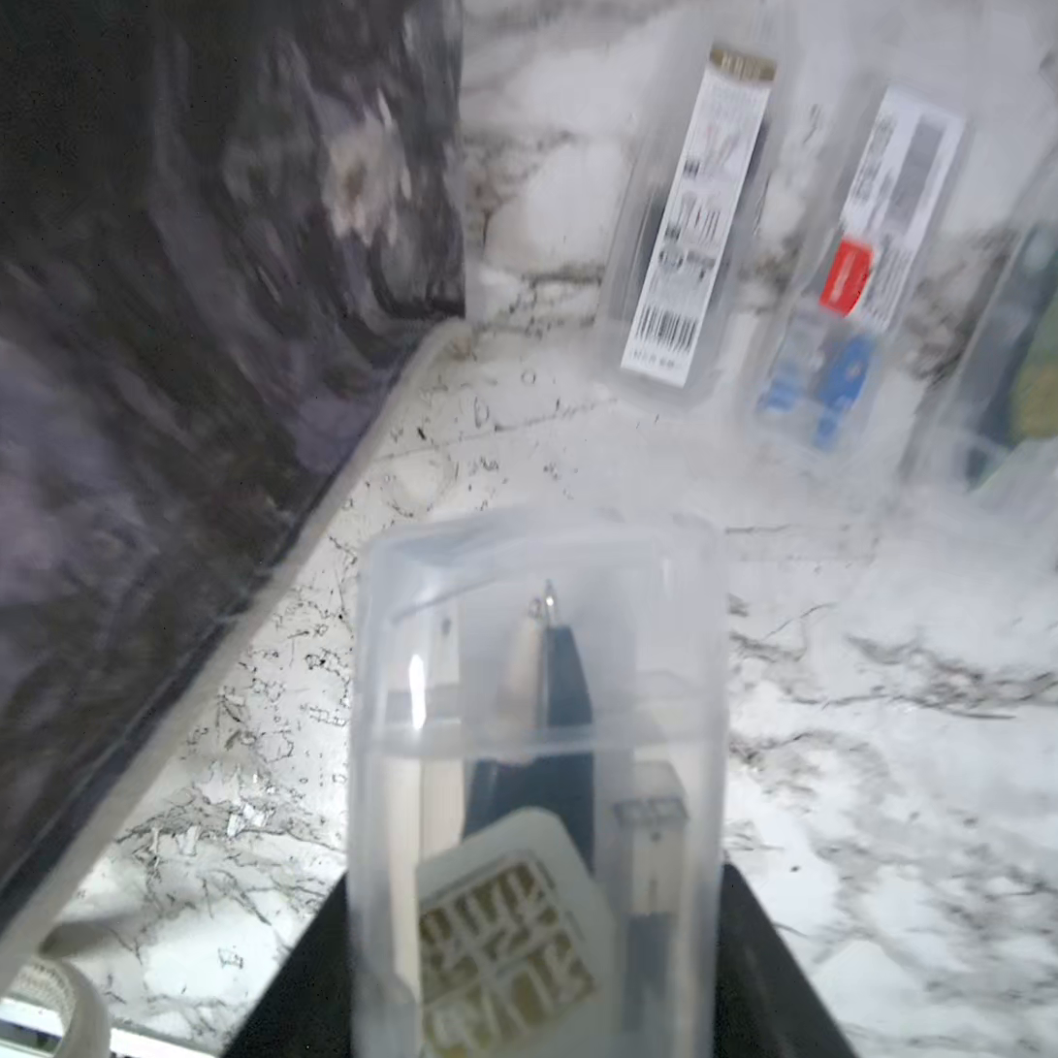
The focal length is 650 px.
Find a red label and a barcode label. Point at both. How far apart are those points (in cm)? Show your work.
Red label: at (846, 284), depth: about 25.2 cm
Barcode label: at (917, 135), depth: about 25.2 cm
Difference across the image: about 6.1 cm
Depth difference = 25.2 - 25.2 = 0.0 cm
Distance = sqrt(difference across the image^2 + depth difference^2) = sqrt(6.1^2 + 0.0^2) = 6.1 cm
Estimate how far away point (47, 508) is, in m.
0.104
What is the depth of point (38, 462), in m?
0.102
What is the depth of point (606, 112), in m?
0.254
